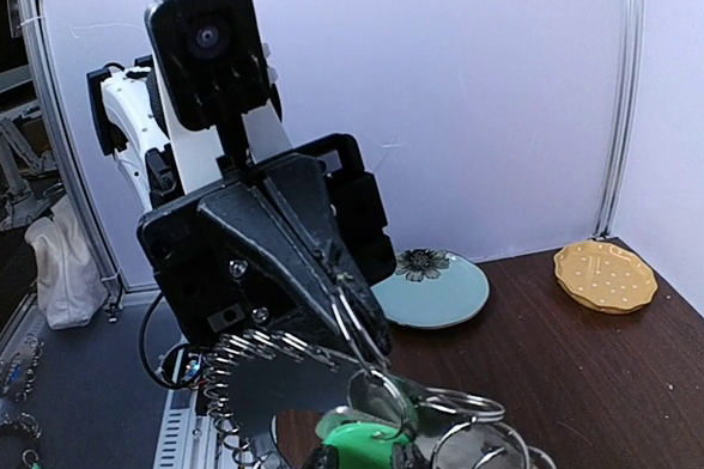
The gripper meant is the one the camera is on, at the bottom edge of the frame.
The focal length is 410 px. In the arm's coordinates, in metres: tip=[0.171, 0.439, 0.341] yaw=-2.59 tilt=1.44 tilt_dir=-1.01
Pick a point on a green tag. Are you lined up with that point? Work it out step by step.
Green tag: at (365, 444)
Going straight down, the gripper lands at: (365, 461)
Offset right in the image ≈ 0.001 m
Offset up in the image ≈ 0.002 m
Image right, in the arm's axes = (cos(yaw), sin(yaw)) = (cos(-2.59), sin(-2.59)) = (-0.852, -0.524)
Image up, in the arm's axes = (-sin(yaw), cos(yaw)) = (0.524, -0.852)
Move = offset right × image right + offset up × image up = 0.001 × (-0.852, -0.524) + 0.002 × (0.524, -0.852) = (0.000, -0.002) m
Target = tip + move = (0.171, 0.439) + (0.000, -0.002) = (0.171, 0.437) m
Length of the move = √(0.000² + (-0.002)²) = 0.002 m
Lined up (within 0.02 m)? 0.002 < 0.02, so yes
